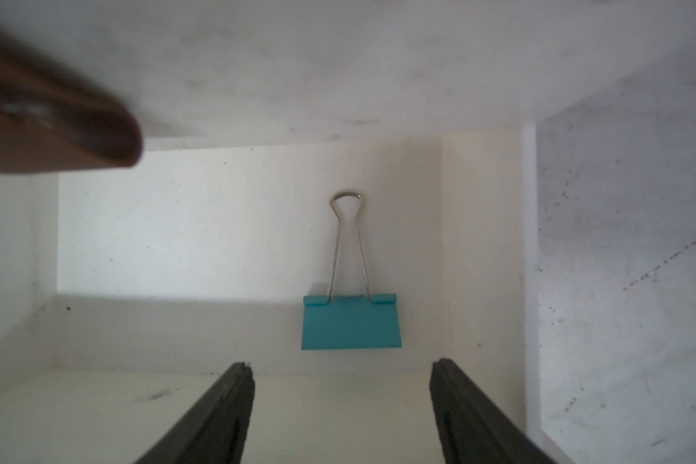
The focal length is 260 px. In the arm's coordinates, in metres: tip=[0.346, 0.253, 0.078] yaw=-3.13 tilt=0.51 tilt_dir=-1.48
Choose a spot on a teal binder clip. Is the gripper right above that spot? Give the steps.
Teal binder clip: at (345, 322)
Where the gripper would land: (343, 334)
Error right in the picture ≈ 0.000 m
Error up in the picture ≈ 0.005 m
Picture right, in the arm's axes = (cos(yaw), sin(yaw)) = (cos(-3.13), sin(-3.13)) = (-1.000, -0.012)
Picture up, in the arm's axes = (-sin(yaw), cos(yaw)) = (0.012, -1.000)
Move = error right * picture right + error up * picture up = 0.000 * (-1.000, -0.012) + 0.005 * (0.012, -1.000) = (0.000, -0.005) m
New position = tip + move = (0.346, 0.253) + (0.000, -0.005) = (0.346, 0.248) m
Distance to move = sqrt(0.000^2 + (-0.005)^2) = 0.005 m
Lined up (within 0.02 m)? 0.005 < 0.02, so yes
